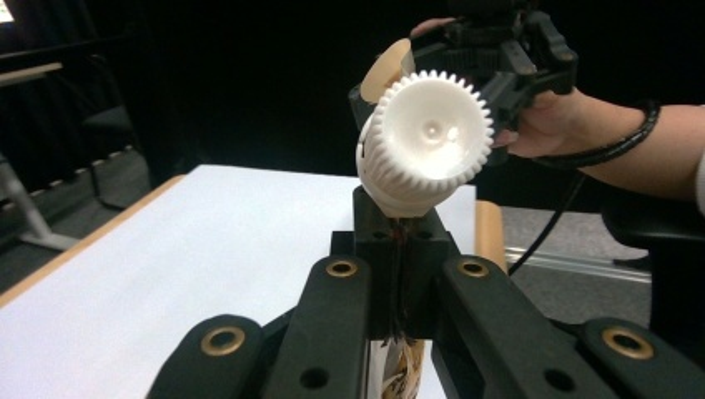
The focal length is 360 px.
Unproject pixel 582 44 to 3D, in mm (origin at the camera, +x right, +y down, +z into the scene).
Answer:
(612, -416, 953)

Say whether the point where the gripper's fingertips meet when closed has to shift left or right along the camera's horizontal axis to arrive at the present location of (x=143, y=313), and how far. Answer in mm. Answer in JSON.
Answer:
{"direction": "left", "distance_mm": 231}

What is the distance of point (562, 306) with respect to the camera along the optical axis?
3.754ft

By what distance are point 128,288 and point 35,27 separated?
217.9 centimetres

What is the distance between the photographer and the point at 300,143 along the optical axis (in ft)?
4.414

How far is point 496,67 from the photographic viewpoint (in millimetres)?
234

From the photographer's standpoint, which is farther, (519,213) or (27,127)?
(27,127)

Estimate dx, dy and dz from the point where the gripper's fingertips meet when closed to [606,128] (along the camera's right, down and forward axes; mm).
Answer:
(215, -71, 204)

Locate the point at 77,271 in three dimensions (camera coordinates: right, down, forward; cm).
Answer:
(-34.1, 8.9, 44.4)

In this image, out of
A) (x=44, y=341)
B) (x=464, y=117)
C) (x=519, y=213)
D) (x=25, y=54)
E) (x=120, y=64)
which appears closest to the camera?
(x=464, y=117)

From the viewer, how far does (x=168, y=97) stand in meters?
1.409

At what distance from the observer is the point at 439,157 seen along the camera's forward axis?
70 millimetres

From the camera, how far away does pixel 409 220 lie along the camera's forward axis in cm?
8.7

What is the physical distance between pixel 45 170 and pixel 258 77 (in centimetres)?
157.0

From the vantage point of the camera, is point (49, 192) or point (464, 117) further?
point (49, 192)

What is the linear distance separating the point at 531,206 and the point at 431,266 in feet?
4.683

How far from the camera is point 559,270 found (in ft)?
4.194

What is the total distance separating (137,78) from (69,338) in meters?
1.261

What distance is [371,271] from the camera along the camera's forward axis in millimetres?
73

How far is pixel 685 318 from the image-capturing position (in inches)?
15.30

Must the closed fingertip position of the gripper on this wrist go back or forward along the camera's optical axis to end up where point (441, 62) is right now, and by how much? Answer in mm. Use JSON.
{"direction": "forward", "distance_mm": 133}

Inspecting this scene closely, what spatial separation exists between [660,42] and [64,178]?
2.730m

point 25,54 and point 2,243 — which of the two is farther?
point 2,243

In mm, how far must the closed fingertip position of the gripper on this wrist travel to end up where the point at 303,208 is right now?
435

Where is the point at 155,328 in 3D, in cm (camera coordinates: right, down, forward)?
(-20.0, 13.0, 36.3)

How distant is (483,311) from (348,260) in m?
0.029

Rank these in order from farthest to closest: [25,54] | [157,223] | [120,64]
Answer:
[120,64] → [25,54] → [157,223]
